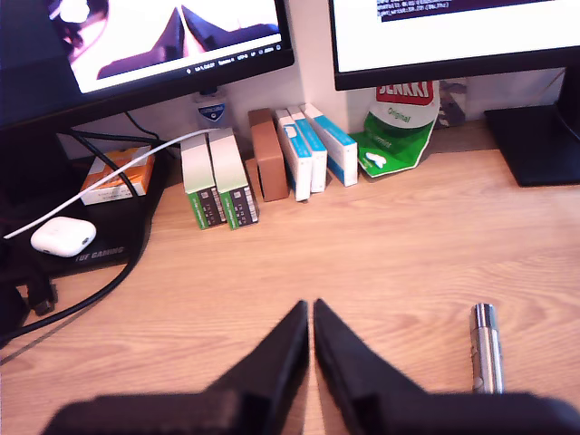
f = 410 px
camera distance: the surface at [105, 196] less than the pointer at [487, 348]? Yes or no?
=> no
Any idea how far the surface at [541, 92] is from the pointer at [487, 348]? Roughly is fine. Tell me briefly.
=> Looks like 17 inches.
Find the distance between the surface at [459, 198] and the camera. Roughly is fine. Tell me briefly.
=> Maybe 17 inches.
From this vantage point, how far off is the surface at [201, 266]? Roughly is fine. Tell me briefly.
=> About 16 inches.
Which has the larger depth value, the surface at [143, 32] or the surface at [541, 92]? Answer in a sentence.
=> That's the surface at [541, 92].
Measure the straight-line distance from the surface at [143, 32] to the surface at [201, 266]. Roughly is fine. Tell me briefly.
=> Estimated: 9 inches.
How far apart are the surface at [450, 271] and the surface at [399, 292] in real space, point to point? Roughly is fine. Answer in a sentence.
=> I get 2 inches.
Tell me how far it is between the surface at [459, 198] and the surface at [105, 196]. Roughly is fine. Tell me briefly.
=> Best guess: 16 inches.
